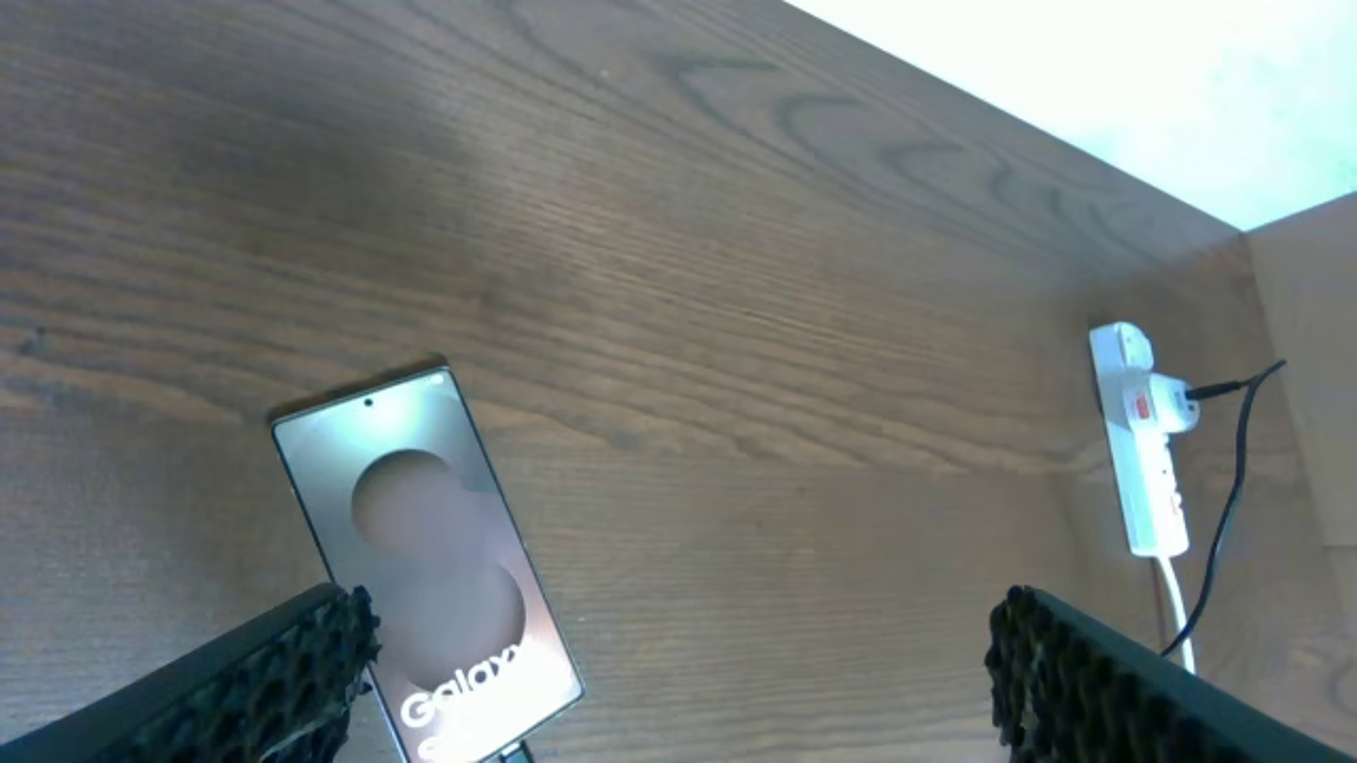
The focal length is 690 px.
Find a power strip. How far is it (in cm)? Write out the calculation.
Location: (1152, 412)
Edges: (1135, 328), (1179, 554)
Size in the image = sqrt((1179 - 1135)**2 + (554 - 328)**2) = 230 px
Physical size ~ 20.0 cm
Depth = focal length * physical size / size in the image = 690 * 20.0 / 230 = 60.0 cm
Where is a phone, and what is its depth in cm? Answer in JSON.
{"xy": [393, 477], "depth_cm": 29.0}
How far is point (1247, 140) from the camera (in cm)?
72.7
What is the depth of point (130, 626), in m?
0.241
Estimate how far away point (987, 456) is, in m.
0.516
